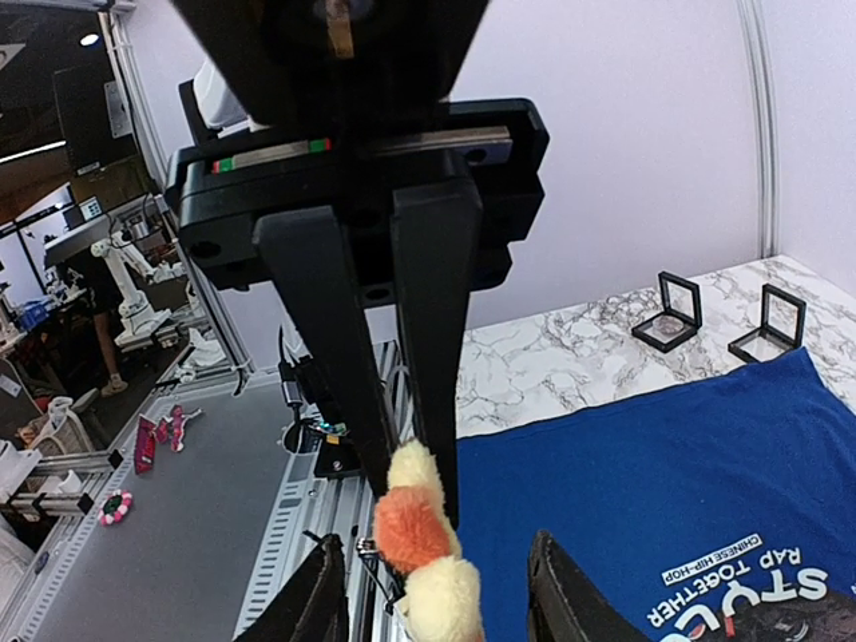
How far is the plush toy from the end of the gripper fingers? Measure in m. Around 0.025 metres.
